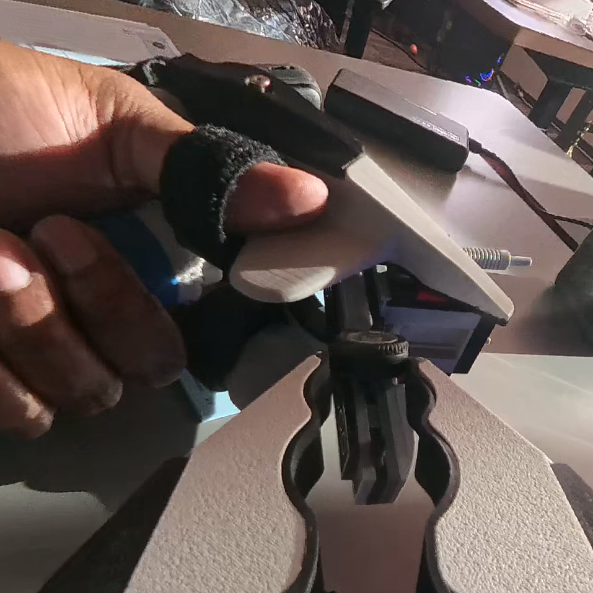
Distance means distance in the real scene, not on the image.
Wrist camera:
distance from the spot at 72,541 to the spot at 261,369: 81 millimeters.
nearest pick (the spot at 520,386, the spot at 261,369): The spot at 261,369.
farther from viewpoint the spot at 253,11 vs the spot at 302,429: The spot at 253,11.
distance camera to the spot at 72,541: 155 millimeters.
